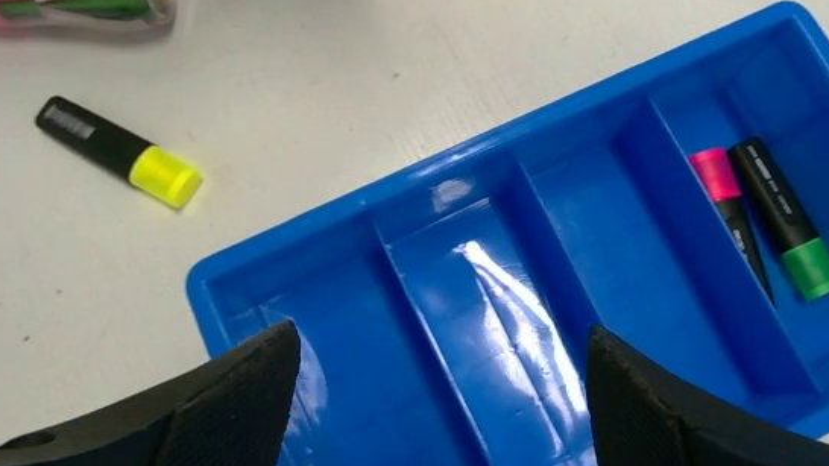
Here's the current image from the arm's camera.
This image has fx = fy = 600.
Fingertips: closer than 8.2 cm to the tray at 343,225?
no
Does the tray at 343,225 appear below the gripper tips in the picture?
no
